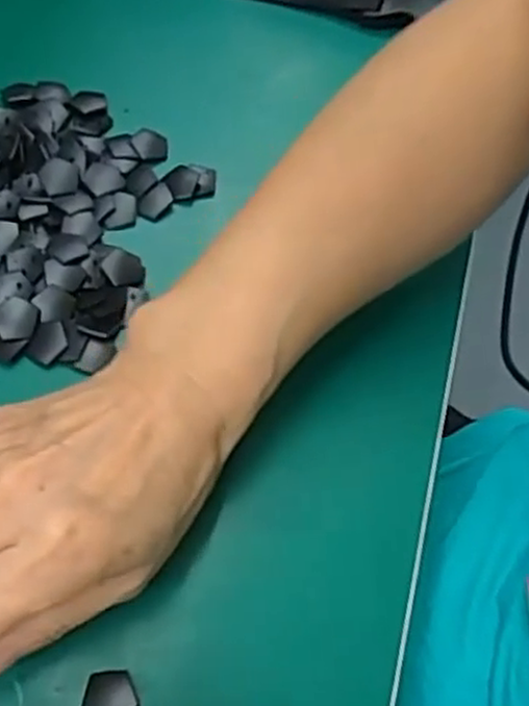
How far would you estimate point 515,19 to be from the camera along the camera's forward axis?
28.9cm

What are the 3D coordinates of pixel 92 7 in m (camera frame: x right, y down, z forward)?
(-0.101, -0.199, 0.450)

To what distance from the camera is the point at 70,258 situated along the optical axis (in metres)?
0.336

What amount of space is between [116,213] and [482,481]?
207mm

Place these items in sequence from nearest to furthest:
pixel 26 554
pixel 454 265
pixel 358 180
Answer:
pixel 26 554 → pixel 358 180 → pixel 454 265

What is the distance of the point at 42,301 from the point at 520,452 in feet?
0.737

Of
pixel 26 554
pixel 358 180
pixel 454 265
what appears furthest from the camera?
pixel 454 265

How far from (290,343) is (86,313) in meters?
0.098

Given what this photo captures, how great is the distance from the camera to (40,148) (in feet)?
1.172

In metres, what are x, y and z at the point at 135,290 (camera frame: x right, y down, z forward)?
(-0.057, -0.027, 0.336)

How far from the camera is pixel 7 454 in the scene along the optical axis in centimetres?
23.5

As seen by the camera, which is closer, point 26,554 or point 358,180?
point 26,554

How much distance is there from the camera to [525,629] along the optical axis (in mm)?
306

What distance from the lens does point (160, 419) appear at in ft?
0.846

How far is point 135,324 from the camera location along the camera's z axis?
0.912ft

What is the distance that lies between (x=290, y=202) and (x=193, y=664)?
167 millimetres

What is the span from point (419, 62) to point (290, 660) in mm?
222

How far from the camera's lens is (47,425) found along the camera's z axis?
25.0 centimetres

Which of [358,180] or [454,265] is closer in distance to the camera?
[358,180]

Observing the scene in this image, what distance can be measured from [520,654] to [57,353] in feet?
0.695

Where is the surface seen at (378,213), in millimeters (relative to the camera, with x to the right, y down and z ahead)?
(39, -49, 290)

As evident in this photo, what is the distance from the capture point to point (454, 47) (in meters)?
0.299

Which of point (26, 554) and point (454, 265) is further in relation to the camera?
point (454, 265)
